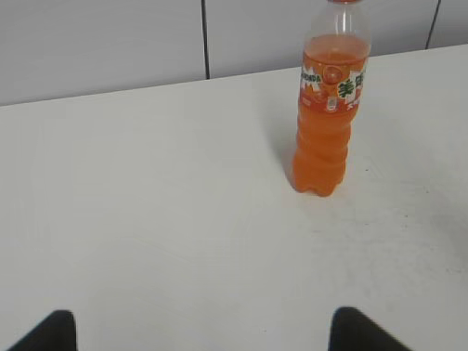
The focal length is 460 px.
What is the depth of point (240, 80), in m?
0.712
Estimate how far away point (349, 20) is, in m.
0.401
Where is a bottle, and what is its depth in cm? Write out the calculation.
Pixel: (327, 111)
Edges: (299, 90), (359, 101)
Size in the image = sqrt((359 - 299)^2 + (101 - 90)^2) = 61 px
Physical size: about 5.8 cm
Distance from the camera = focal length * physical size / size in the image = 460 * 5.8 / 61 = 43.7 cm
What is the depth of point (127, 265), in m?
0.463
